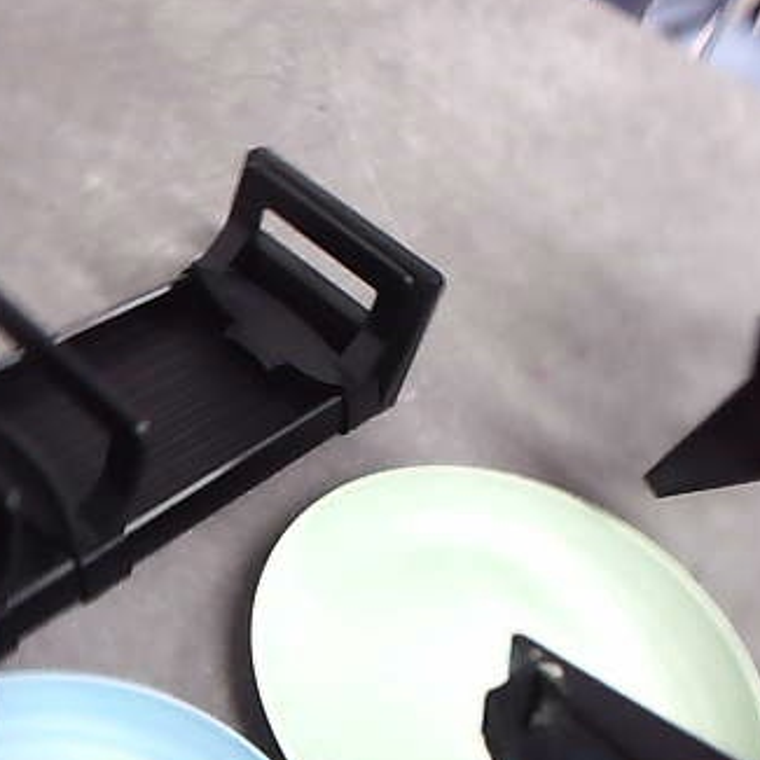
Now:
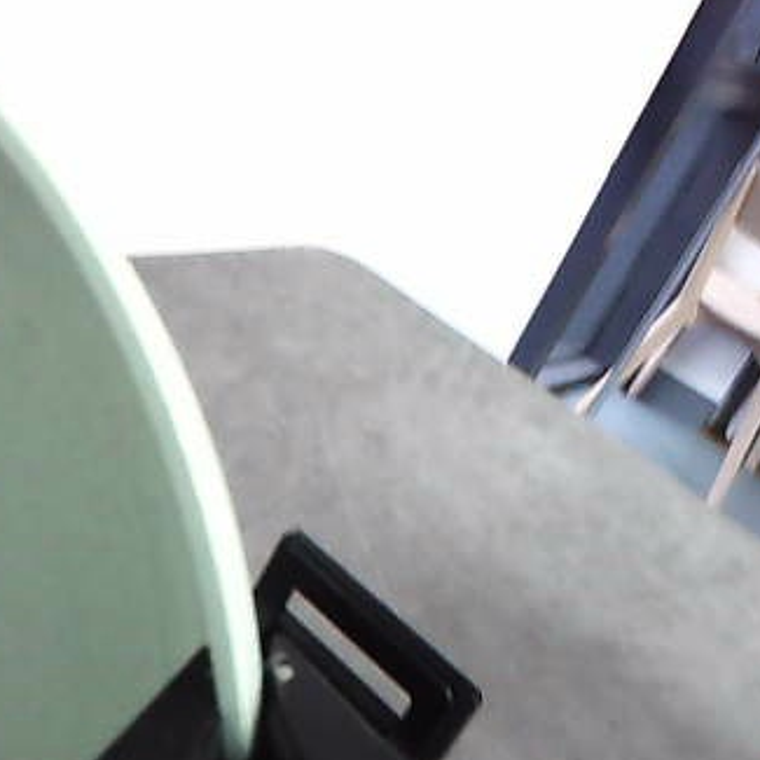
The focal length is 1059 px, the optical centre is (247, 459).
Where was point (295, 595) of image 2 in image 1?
[267, 214]
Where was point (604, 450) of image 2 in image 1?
[659, 56]
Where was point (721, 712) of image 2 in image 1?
[750, 299]
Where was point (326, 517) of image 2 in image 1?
[328, 152]
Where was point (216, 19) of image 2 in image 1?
out of view
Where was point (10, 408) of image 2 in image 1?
out of view
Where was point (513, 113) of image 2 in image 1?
out of view
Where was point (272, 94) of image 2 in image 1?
out of view
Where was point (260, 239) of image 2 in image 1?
out of view
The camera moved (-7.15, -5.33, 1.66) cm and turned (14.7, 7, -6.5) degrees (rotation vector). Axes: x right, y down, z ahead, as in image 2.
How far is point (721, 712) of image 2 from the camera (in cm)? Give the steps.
Same point in image 1: (750, 299)
Lens distortion: small
With the camera's turn undone = (750, 299) rotated by (-14.7, -7, 6.5) degrees = (598, 621)
Shift in x = 598 − 721 = -123 px
Pixels from centre = 598 − 247 = 351 px
Depth = (focal length × move right − pixels from centre × move ahead) ÷ shift = (1059 × (-7.15) − 351 × 1.66) ÷ (-123) = (-7571.85 − 582.66) ÷ (-123) = -8154.51 ÷ (-123) = 66.3 cm
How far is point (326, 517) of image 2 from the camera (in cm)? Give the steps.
Same point in image 1: (328, 152)
Lens distortion: small
With the camera's turn undone = (328, 152) rotated by (-14.7, -7, 6.5) degrees = (215, 436)
Shift in x = 215 − 326 = -111 px
Pixels from centre = 215 − 247 = -32 px
Depth = (focal length × move right − pixels from centre × move ahead) ÷ shift = (1059 × (-7.15) − (-32) × 1.66) ÷ (-111) = (-7571.85 − (-53.12)) ÷ (-111) = -7518.73 ÷ (-111) = 67.7 cm
